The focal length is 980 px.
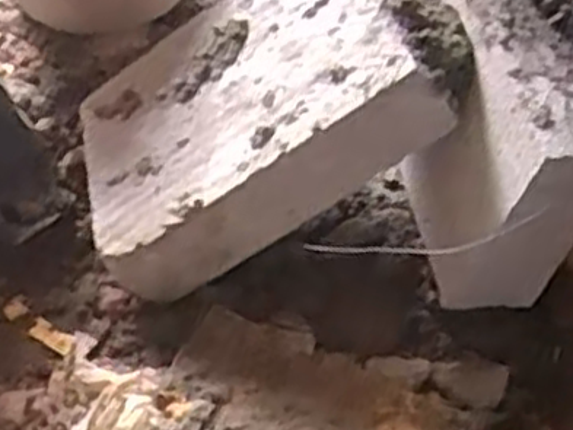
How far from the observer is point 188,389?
69.6cm

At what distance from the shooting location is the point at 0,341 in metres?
0.717

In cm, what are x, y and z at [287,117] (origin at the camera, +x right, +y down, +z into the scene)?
(0.1, -6.9, 68.6)

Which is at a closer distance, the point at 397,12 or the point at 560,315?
the point at 397,12

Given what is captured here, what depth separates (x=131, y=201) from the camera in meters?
0.742

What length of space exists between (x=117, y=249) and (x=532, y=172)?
0.997ft

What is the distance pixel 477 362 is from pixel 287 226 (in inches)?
6.77

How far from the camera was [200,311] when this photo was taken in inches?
29.70

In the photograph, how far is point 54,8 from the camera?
33.80 inches

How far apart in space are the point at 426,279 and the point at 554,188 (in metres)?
0.172

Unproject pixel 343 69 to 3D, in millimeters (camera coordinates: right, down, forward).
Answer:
(40, -103, 683)

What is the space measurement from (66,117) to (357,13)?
303 mm

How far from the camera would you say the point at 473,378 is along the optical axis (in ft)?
2.395

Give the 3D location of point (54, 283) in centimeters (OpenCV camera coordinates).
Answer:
(-17.8, 5.2, 75.2)

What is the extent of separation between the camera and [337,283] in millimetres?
815

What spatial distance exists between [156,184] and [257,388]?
166 millimetres

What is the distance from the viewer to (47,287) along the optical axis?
0.749 meters

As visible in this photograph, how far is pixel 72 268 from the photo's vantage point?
30.10 inches

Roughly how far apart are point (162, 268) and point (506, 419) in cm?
27.2
